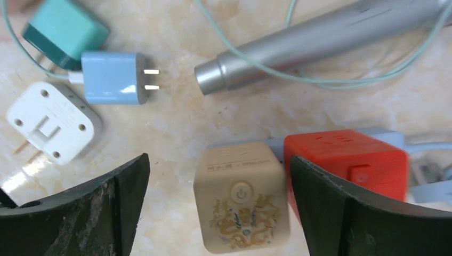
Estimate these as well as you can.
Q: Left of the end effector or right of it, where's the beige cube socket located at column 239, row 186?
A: right
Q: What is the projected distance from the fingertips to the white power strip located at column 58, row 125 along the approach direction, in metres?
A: 0.050 m
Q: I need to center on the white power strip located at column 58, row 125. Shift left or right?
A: left
